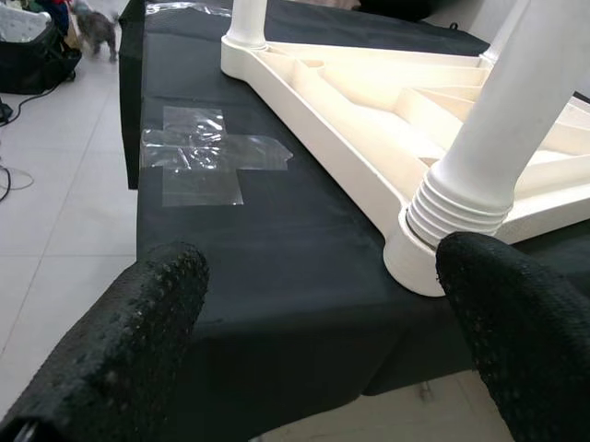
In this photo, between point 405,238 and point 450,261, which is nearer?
point 450,261

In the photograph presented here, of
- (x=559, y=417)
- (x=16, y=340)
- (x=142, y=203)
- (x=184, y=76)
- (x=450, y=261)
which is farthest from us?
(x=16, y=340)

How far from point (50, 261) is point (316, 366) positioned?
44.02 inches

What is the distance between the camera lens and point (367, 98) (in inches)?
17.93

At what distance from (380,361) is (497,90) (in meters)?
0.178

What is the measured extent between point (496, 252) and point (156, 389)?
0.249ft

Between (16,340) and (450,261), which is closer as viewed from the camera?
(450,261)

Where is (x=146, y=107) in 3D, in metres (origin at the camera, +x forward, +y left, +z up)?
(0.363, 0.148, 0.111)

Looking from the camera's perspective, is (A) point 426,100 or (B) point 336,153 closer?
(B) point 336,153

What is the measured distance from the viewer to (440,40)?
849mm

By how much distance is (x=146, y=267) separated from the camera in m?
0.078

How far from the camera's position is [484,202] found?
0.206 m

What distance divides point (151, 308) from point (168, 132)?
29.0 centimetres

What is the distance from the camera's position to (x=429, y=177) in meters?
0.225

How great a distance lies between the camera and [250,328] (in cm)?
19.3

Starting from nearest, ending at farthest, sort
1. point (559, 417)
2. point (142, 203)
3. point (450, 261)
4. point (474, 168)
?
point (559, 417)
point (450, 261)
point (474, 168)
point (142, 203)

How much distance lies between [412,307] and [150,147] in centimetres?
23.5

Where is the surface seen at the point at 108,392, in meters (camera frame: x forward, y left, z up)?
(0.056, 0.028, -0.026)

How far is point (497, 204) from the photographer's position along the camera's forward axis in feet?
0.680

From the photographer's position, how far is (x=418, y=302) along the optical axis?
0.229 meters

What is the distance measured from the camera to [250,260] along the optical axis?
226 millimetres

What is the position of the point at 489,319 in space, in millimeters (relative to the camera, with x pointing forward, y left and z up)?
(79, -41, -21)

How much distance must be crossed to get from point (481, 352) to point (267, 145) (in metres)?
0.285
